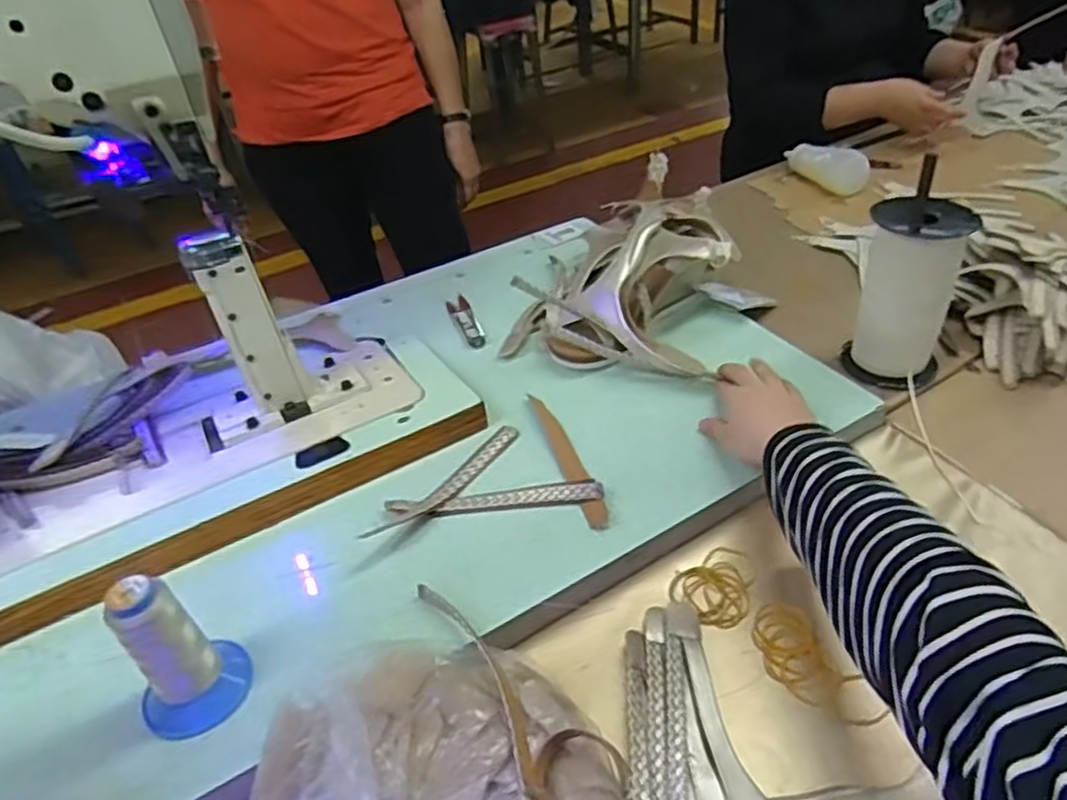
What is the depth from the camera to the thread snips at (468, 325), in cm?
84.8
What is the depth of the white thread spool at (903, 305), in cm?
73.5
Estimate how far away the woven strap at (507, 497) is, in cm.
62.0
